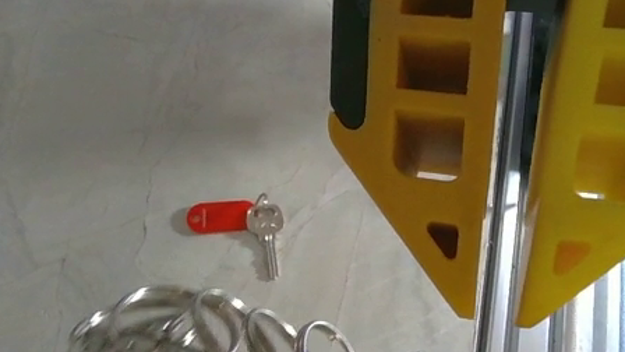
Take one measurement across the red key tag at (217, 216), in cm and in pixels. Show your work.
Physical size ~ 4.0 cm
Endpoints: (187, 218), (245, 216)
Size in the image = sqrt((245 - 187)**2 + (218 - 216)**2) = 58 px
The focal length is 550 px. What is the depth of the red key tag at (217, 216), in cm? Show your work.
Distance = focal length * physical size / size in the image = 550 * 4.0 / 58 = 37.9 cm
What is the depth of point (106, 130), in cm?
40.1
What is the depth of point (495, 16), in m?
0.08
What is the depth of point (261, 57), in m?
0.44
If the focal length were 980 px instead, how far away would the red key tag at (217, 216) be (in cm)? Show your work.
Distance = focal length * physical size / size in the image = 980 * 4.0 / 58 = 67.6 cm
